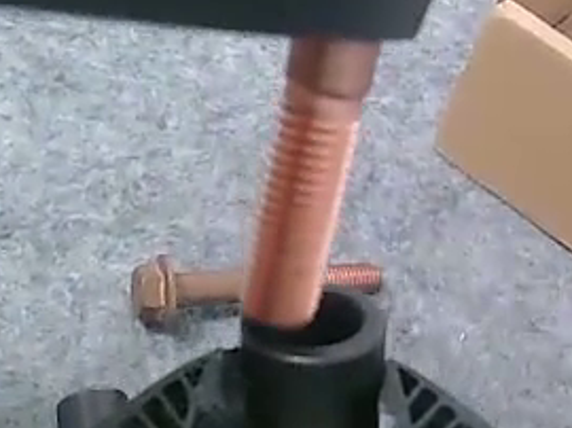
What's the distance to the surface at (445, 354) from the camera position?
Roughly 287 millimeters.
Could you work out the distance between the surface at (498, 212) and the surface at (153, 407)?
Roughly 231 millimeters.
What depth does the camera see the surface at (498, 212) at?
Roughly 328 millimeters.
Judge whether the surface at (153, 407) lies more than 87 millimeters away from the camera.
Yep.
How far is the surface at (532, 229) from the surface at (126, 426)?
Roughly 239 millimeters.
